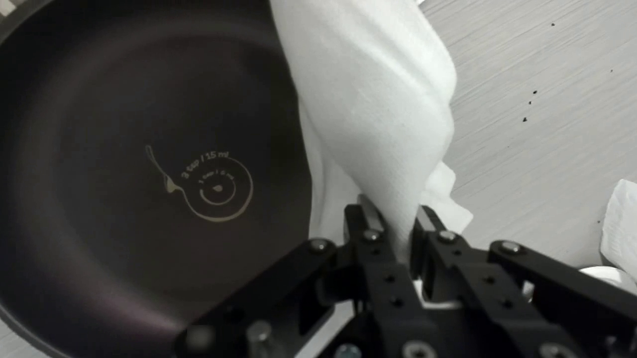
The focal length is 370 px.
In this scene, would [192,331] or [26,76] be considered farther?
[26,76]

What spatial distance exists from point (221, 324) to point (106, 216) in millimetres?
261

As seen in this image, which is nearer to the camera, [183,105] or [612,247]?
[183,105]

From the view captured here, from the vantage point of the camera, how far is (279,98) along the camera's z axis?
29.4 centimetres

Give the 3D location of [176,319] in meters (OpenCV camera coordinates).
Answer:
(-0.131, 0.128, 0.336)

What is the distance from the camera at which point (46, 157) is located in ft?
0.90

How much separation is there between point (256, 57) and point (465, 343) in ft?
0.82

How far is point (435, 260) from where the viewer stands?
0.12 metres

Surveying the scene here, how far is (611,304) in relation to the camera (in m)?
0.10

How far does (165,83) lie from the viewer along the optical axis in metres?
0.28

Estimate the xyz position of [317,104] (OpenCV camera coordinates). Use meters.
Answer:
(-0.001, -0.032, 0.151)

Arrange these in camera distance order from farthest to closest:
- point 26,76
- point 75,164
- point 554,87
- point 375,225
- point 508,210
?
point 508,210 → point 554,87 → point 75,164 → point 26,76 → point 375,225

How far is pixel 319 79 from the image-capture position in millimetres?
148

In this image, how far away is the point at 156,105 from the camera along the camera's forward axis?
0.28 m

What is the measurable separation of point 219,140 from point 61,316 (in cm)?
19.1

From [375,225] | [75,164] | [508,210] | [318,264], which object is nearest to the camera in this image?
[318,264]

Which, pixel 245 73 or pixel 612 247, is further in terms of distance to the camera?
pixel 612 247

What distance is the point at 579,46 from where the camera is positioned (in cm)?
34.7

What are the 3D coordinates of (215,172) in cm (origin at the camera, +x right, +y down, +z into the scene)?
(-8.6, -0.7, 30.2)

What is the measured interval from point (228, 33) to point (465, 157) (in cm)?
24.3

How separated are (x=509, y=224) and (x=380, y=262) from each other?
1.136 feet

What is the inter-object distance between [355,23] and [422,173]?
2.58 inches

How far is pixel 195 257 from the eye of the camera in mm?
323
